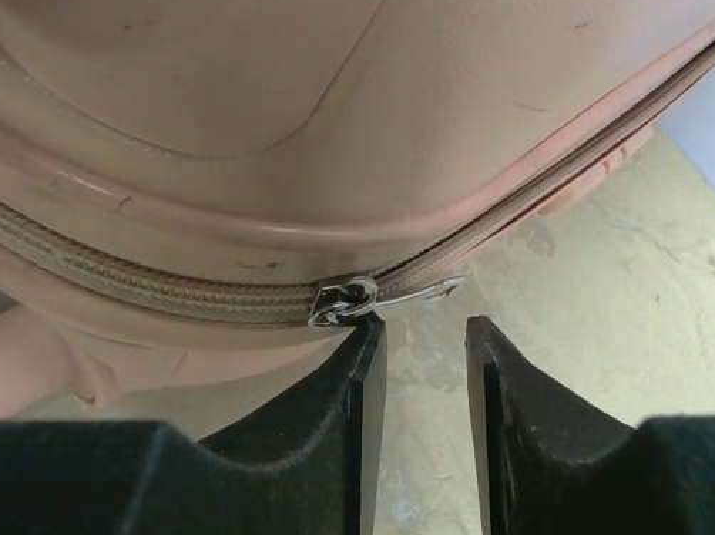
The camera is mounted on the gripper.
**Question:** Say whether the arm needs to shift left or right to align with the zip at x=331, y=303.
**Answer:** left

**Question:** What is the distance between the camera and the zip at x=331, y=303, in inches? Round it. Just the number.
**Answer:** 5

